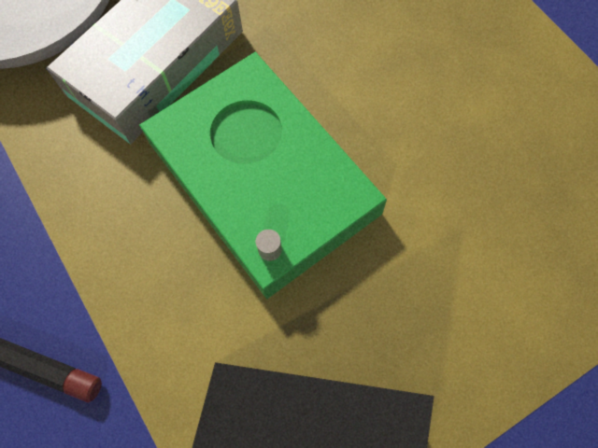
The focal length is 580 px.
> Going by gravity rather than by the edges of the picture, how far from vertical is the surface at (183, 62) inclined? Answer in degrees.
1
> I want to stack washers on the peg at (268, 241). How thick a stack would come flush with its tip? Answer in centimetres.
1.1
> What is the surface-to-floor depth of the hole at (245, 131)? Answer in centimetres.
0.3
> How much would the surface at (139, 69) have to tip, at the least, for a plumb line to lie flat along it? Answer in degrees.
90
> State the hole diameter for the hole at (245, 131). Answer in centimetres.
3.4
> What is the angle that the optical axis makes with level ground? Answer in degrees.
69
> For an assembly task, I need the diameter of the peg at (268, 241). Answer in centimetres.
1.0
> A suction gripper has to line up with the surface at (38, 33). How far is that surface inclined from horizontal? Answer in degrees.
0
